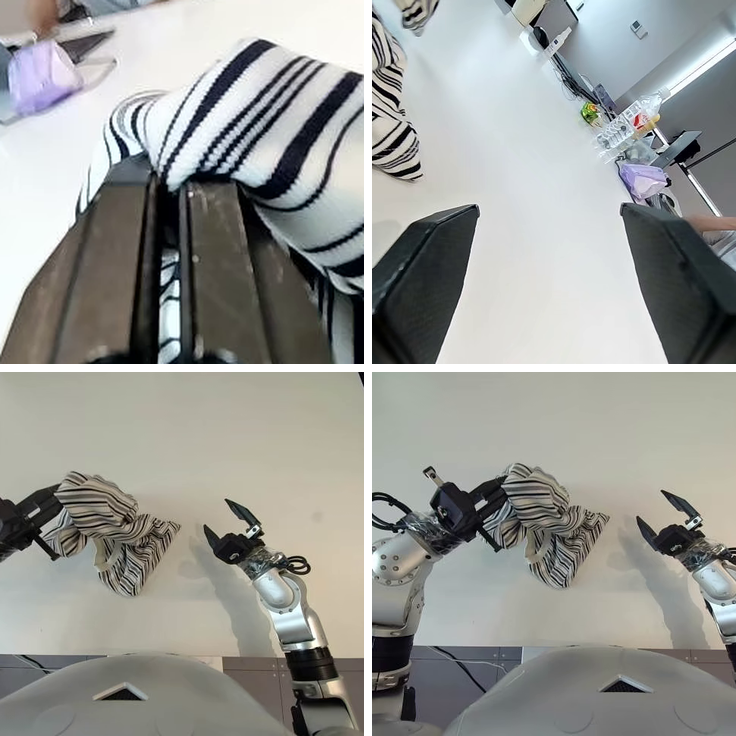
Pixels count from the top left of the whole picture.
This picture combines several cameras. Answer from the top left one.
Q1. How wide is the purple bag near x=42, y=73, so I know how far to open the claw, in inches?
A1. 5 in

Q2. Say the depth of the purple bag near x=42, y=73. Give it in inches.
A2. 28 in

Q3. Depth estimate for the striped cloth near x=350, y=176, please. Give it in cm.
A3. 9 cm

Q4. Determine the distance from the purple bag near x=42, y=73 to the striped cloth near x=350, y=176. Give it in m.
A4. 0.70 m

